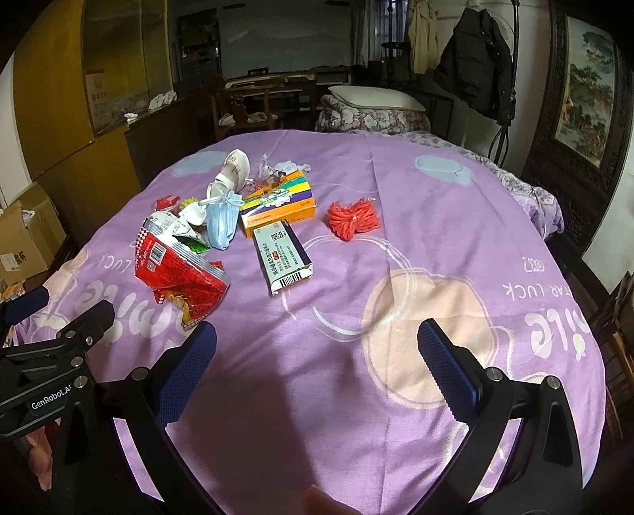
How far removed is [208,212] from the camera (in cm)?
28.6

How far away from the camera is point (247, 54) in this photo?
2395 millimetres

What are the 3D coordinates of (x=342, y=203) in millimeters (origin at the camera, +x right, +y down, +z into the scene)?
(38, -78, 366)

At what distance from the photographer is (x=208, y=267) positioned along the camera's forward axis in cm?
21.9

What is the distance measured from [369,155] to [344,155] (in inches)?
2.28

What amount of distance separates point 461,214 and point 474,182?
0.17m

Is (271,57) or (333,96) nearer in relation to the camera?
(333,96)

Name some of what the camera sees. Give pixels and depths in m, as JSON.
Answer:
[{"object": "white medicine box", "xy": [283, 257], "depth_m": 0.248}, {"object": "crumpled red snack bag", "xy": [178, 273], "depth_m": 0.207}, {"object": "purple cloth-covered table", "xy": [396, 325], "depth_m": 0.215}, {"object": "blue face mask", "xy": [220, 224], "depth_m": 0.285}, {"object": "white sandal", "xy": [233, 170], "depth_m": 0.329}, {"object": "orange box", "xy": [279, 208], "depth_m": 0.317}]

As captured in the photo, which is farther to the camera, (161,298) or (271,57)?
(271,57)

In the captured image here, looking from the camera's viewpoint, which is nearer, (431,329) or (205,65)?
(431,329)

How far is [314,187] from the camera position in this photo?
40.1 cm

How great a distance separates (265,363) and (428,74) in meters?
2.40

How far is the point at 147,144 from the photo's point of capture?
66.2 centimetres

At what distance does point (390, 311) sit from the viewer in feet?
0.74

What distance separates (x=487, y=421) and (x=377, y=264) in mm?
236

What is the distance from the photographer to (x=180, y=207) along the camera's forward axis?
0.33 meters

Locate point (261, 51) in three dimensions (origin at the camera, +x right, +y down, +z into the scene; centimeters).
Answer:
(-77.7, -276.9, 241.2)

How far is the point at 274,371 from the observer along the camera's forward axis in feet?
0.61
